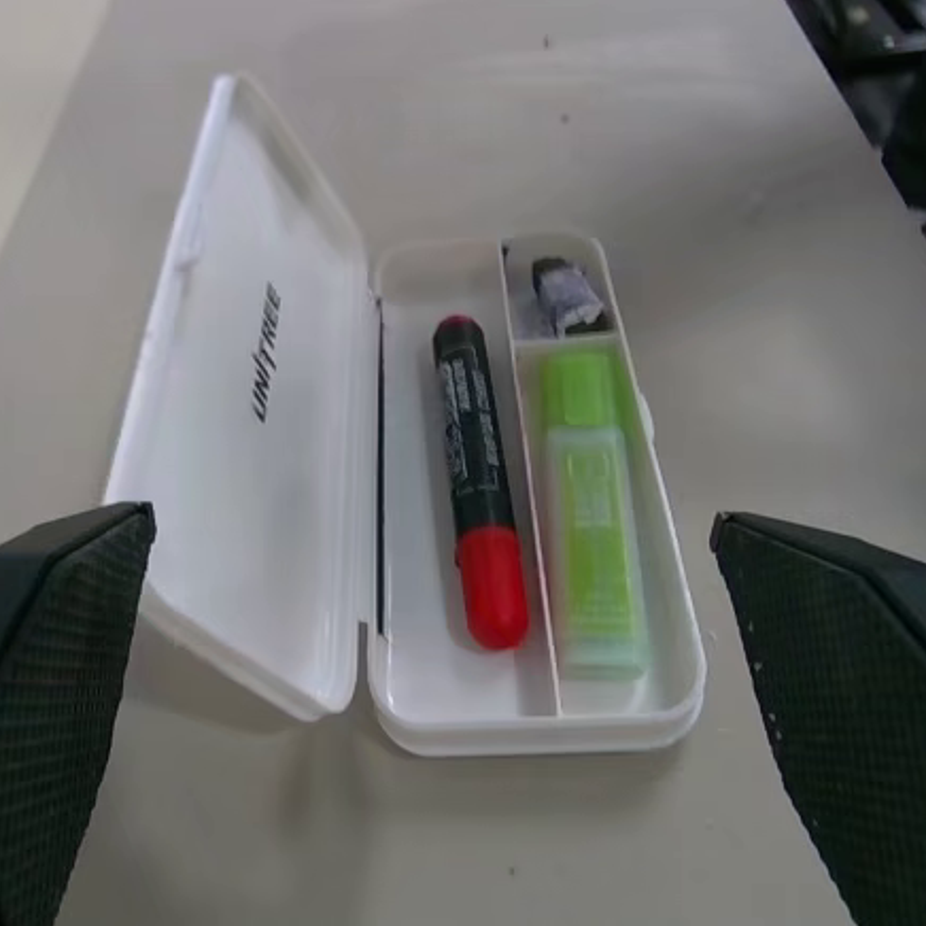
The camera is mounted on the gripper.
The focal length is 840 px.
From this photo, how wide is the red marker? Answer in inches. Maybe 0.6 inches.
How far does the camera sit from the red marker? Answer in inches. It's 9.8 inches away.
